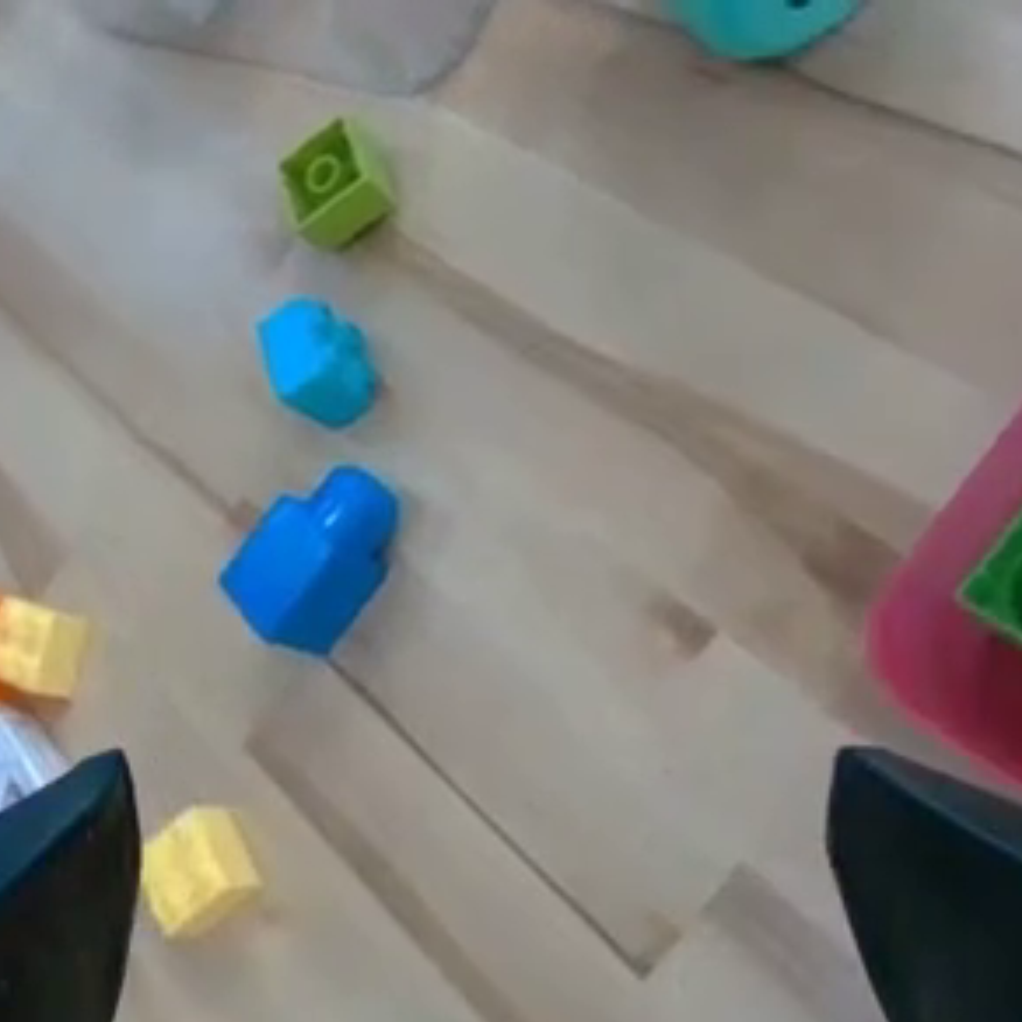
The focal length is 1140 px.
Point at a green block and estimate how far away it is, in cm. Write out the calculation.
Pixel: (334, 173)
Edges: (303, 143), (368, 230)
Apparent span = √((368 − 303)² + (230 − 143)²) = 109 px
True span ≈ 4.0 cm
Depth = focal length × true span ÷ apparent span = 1140 × 4.0 ÷ 109 = 41.8 cm
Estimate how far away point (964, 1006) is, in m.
0.086
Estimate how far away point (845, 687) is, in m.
0.293
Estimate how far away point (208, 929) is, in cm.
39.4
